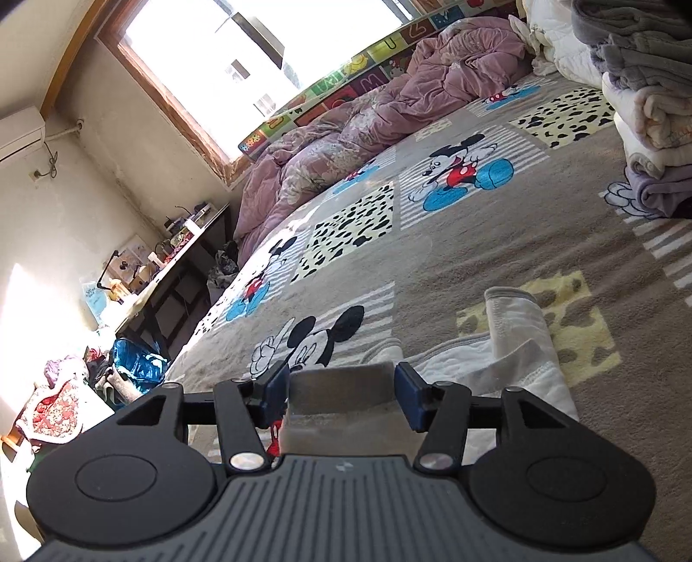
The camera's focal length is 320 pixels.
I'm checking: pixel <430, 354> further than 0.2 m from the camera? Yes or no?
Yes.
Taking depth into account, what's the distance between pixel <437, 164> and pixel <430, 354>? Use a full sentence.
The real-world distance between pixel <437, 164> and pixel <430, 354> is approximately 0.6 m.
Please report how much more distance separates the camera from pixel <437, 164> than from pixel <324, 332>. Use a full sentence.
With pixel <324, 332> set to zero depth, pixel <437, 164> sits at 0.2 m.
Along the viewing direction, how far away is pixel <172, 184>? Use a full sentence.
Pixel <172, 184> has a depth from the camera of 1.8 m.
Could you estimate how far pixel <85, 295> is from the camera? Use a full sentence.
Pixel <85, 295> is at a depth of 1.4 m.
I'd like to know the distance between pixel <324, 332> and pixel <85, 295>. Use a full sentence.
In the real scene, pixel <324, 332> and pixel <85, 295> are separated by 1.7 m, point to point.
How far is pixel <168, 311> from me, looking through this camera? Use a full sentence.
Seen from the camera, pixel <168, 311> lies at a depth of 1.9 m.
